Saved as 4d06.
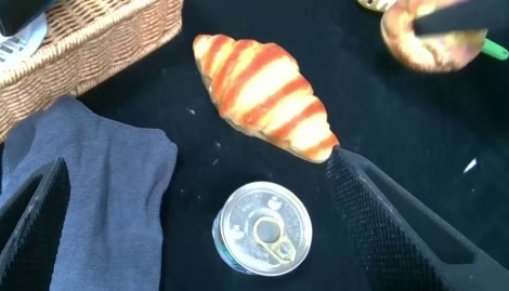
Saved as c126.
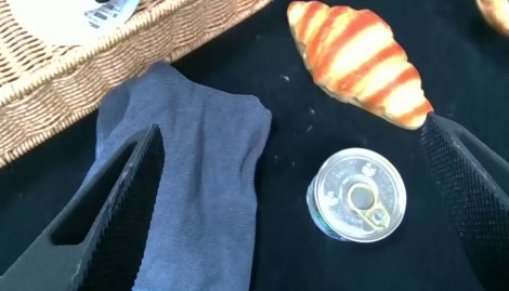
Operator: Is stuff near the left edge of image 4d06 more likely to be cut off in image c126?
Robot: No.
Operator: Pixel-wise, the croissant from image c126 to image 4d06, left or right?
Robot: Left.
